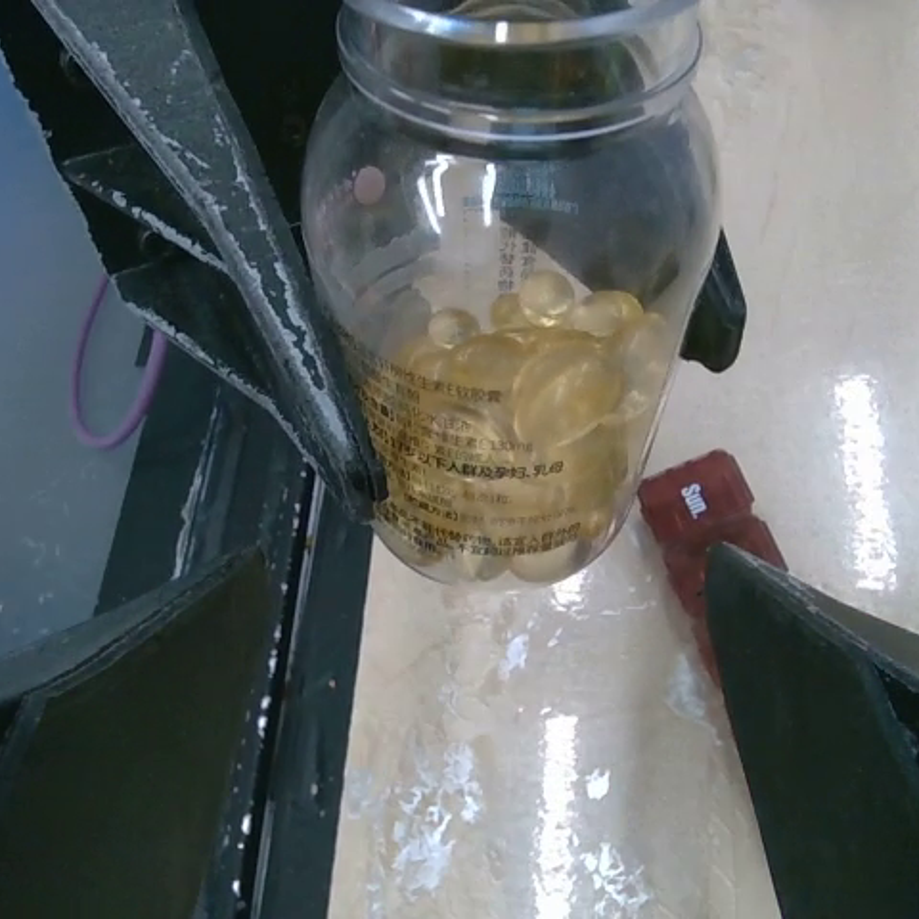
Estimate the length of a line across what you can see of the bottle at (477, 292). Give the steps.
Real span ~ 4.6 cm
Endpoints: (318, 292), (697, 292)
Apparent span = 697 - 318 = 379 px
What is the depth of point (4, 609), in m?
0.40
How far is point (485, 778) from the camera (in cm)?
29.5
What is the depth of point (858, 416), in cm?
29.8
